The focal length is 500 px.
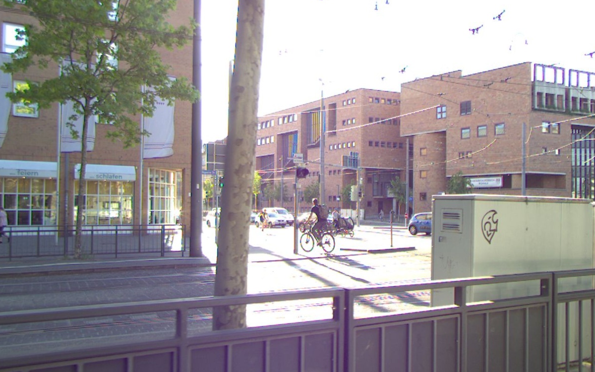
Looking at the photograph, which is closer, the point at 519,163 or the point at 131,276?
the point at 131,276

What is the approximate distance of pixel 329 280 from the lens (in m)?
10.4

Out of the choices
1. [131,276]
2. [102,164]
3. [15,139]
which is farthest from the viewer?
[102,164]

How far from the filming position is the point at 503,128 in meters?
66.3

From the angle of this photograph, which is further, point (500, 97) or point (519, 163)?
point (500, 97)

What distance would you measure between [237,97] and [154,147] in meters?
22.0

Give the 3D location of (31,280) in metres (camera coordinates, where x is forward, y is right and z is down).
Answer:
(10.01, -5.38, 1.83)

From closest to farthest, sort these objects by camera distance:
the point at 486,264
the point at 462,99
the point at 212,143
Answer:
the point at 212,143 < the point at 486,264 < the point at 462,99

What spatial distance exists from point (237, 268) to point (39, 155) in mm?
18054

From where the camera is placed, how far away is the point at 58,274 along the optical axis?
10892 millimetres

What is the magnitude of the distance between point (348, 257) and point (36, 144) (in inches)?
741

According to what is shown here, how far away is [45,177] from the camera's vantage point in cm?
2594

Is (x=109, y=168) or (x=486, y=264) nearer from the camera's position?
(x=486, y=264)

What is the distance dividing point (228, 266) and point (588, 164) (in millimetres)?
68334

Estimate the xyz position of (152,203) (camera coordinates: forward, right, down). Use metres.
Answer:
(29.05, -8.52, 1.00)

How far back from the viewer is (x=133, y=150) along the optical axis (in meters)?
27.9

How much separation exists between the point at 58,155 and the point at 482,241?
87.7ft

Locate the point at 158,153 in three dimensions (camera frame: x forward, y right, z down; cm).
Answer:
(2349, -659, -147)

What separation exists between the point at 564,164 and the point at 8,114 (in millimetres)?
65419

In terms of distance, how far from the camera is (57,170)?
25.9 meters

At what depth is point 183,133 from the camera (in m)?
29.3

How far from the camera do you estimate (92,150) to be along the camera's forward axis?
26870 millimetres

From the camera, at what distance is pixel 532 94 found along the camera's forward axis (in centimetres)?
6476
